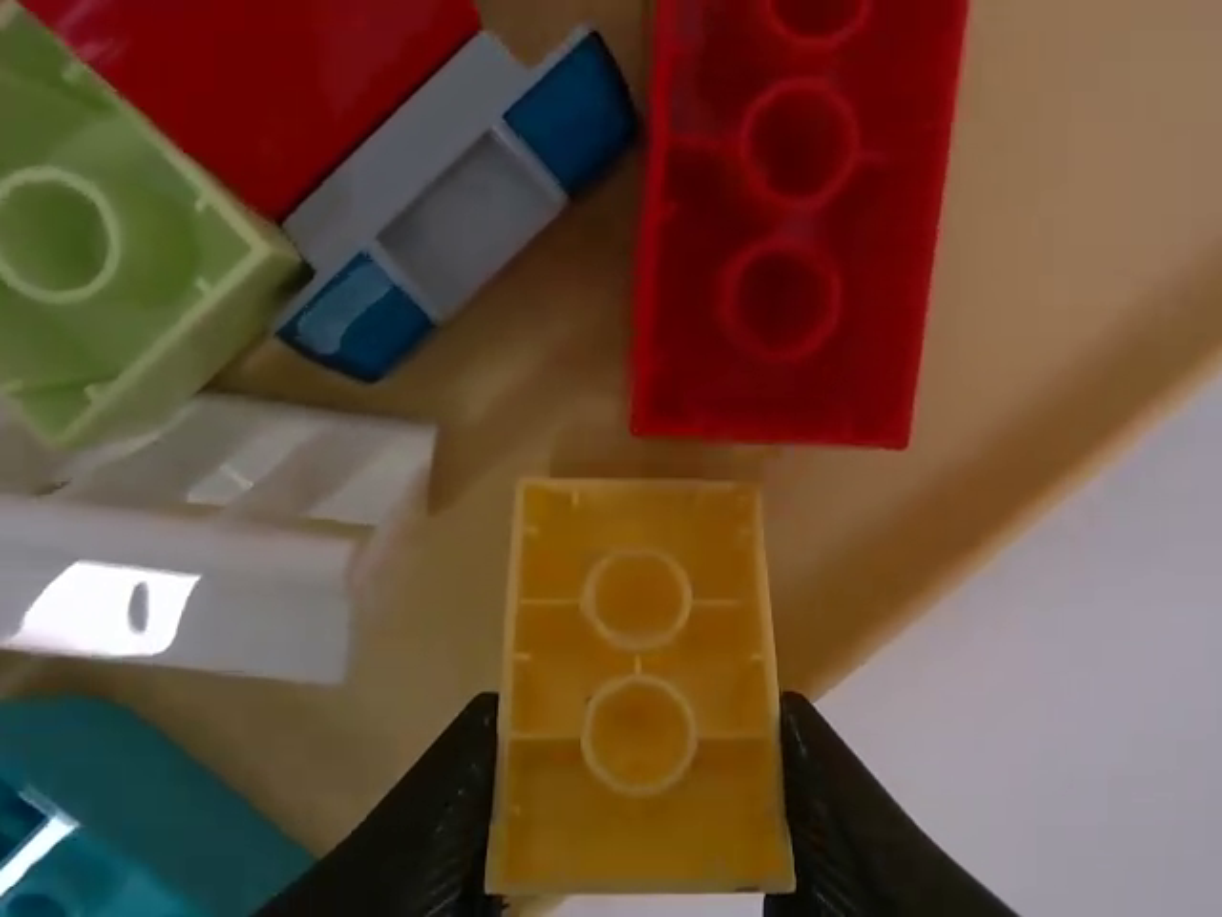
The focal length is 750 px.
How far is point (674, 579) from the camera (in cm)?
9.0
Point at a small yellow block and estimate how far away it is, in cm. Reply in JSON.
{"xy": [638, 768], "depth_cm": 8.0}
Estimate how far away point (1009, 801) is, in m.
0.125
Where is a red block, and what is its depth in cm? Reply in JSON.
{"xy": [804, 113], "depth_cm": 8.0}
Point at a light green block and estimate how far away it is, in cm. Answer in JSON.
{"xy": [138, 276], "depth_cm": 7.7}
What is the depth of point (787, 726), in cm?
8.2
